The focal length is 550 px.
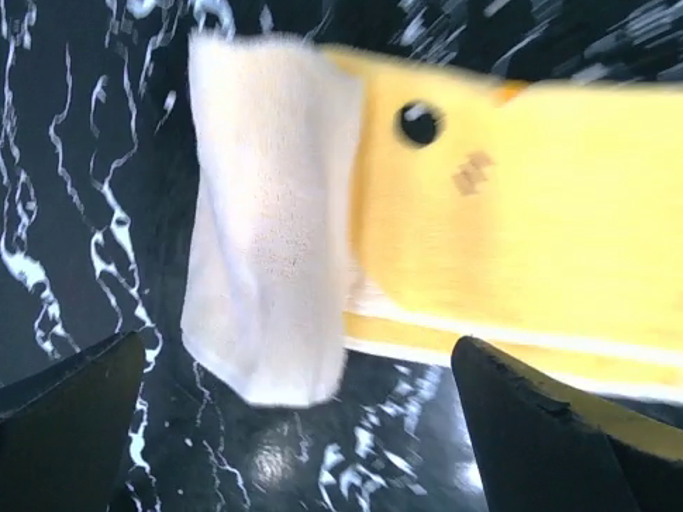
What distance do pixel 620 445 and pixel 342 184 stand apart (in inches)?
6.28

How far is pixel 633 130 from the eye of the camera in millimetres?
230

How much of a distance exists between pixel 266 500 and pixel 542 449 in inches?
8.58

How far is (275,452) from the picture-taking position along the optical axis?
10.95 inches

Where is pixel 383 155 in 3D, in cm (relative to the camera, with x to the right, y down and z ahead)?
(1.8, -4.4, 24.4)

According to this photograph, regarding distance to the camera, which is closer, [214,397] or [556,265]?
[556,265]

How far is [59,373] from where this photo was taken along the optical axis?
0.106 metres

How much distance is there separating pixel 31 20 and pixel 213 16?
0.097 m

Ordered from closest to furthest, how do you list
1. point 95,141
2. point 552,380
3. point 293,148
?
point 552,380 → point 293,148 → point 95,141

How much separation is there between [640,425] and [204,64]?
169 millimetres

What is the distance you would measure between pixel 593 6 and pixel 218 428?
10.28 inches

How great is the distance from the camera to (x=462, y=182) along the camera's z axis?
243mm

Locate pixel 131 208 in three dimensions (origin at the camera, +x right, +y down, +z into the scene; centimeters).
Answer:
(-10.7, -2.4, 27.5)

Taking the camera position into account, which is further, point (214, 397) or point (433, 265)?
point (214, 397)

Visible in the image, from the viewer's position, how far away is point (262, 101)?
194mm

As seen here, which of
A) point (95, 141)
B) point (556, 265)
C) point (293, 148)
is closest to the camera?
point (293, 148)

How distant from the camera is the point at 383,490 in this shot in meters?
0.272

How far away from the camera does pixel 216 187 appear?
203mm

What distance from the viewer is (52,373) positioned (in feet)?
0.348

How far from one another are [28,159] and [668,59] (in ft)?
0.994

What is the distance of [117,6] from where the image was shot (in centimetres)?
26.5

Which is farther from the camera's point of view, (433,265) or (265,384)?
(433,265)

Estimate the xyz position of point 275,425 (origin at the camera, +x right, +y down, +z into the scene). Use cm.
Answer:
(-3.4, 8.7, 27.6)
